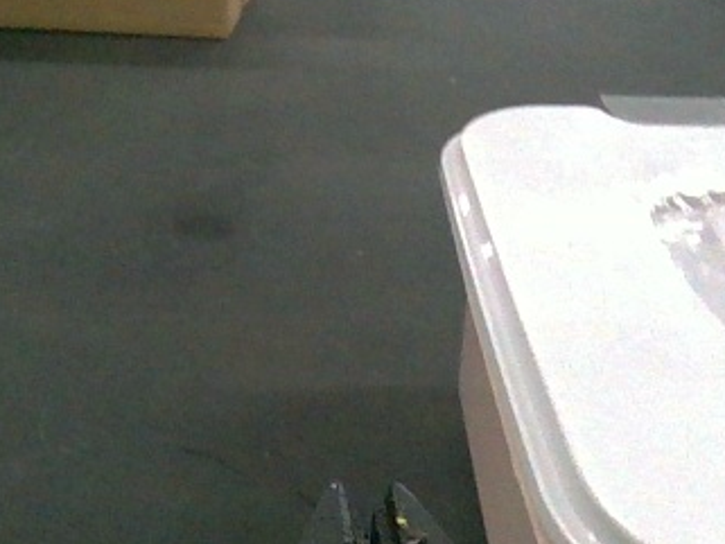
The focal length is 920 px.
**What's the camera depth reading for the surface at x=105, y=199 in cm?**
approx. 73.1 centimetres

**distance camera the surface at x=531, y=233
Report lengths in cm.**
approx. 36.0 centimetres

**Estimate the distance between the camera and the surface at x=459, y=226. Report lengths in cm.**
approx. 38.6 centimetres

**Find which of the surface at x=337, y=211 and the surface at x=536, y=168 lies farther from the camera.**
the surface at x=337, y=211

**Which one's nearer, the surface at x=570, y=238 or the surface at x=188, y=542?**
the surface at x=570, y=238

